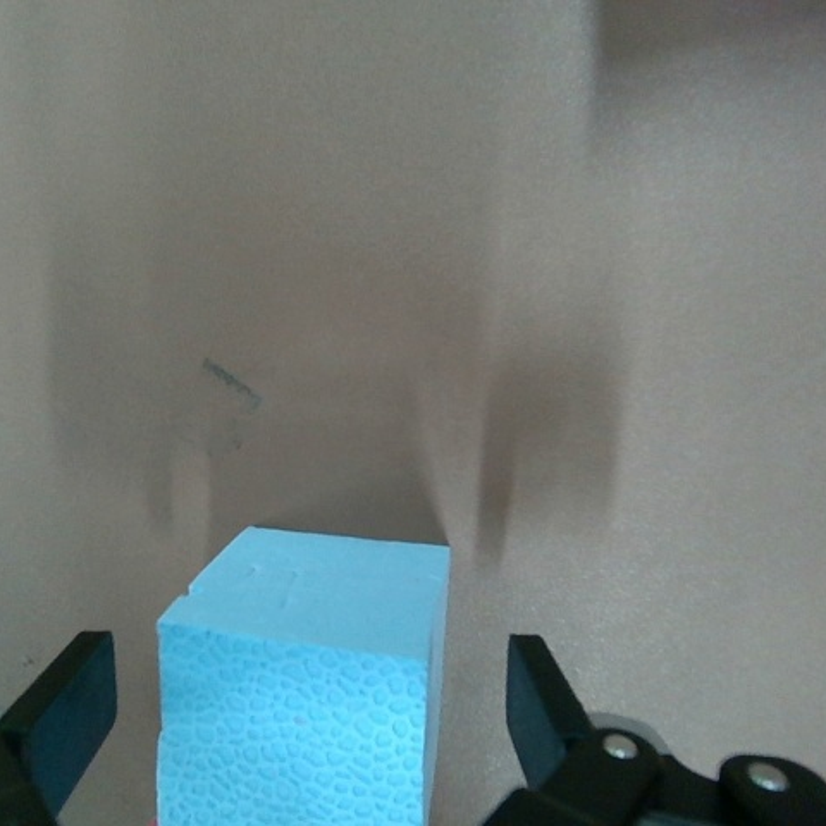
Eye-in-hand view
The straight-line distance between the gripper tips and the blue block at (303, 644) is 3.9 centimeters.
